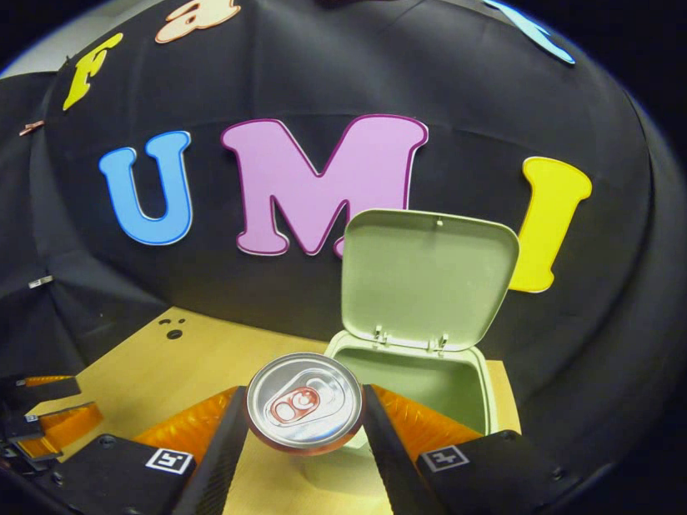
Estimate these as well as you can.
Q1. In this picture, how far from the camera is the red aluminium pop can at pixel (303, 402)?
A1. ~4.4 in

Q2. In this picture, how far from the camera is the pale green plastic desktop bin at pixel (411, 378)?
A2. ~14.4 in

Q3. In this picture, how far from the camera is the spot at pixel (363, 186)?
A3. ~16.3 in

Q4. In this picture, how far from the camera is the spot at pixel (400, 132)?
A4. ~14.2 in

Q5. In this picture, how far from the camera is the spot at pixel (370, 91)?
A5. ~13.3 in

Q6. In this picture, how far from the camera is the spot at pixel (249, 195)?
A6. ~17.9 in

